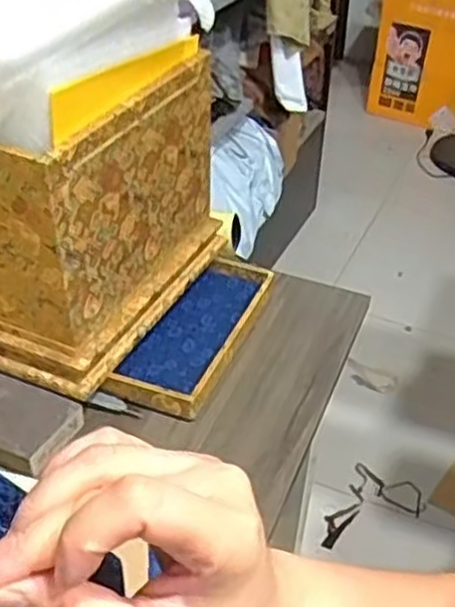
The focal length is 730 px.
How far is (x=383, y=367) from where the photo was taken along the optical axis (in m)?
1.728

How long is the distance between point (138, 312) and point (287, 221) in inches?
58.80

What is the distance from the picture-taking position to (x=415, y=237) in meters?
2.013

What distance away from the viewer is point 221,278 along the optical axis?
30.69 inches

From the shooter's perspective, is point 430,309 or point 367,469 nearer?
point 367,469

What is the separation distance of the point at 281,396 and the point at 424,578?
0.929 feet

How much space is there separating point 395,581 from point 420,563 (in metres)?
1.041

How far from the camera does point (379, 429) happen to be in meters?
1.545

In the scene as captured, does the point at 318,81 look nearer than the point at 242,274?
No

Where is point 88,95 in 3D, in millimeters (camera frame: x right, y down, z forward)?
(-97, -146, 558)

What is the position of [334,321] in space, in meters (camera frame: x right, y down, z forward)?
(0.111, 0.020, 0.752)

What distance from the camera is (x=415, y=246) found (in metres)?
1.989

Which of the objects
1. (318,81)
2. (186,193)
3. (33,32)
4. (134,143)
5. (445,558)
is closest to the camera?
(33,32)

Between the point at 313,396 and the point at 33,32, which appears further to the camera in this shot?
the point at 313,396

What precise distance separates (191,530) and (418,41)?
2.448 meters

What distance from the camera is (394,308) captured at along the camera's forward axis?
6.123 ft

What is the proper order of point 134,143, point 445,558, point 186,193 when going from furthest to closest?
point 445,558 → point 186,193 → point 134,143

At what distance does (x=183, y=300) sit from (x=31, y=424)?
0.213 m

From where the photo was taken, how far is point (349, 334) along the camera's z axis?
0.731m

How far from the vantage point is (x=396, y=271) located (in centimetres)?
195.2

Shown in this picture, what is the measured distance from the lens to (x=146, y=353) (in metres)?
0.684

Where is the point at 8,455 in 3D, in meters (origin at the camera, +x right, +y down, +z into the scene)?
(-0.169, 0.119, 0.576)

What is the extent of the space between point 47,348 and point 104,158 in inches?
6.32
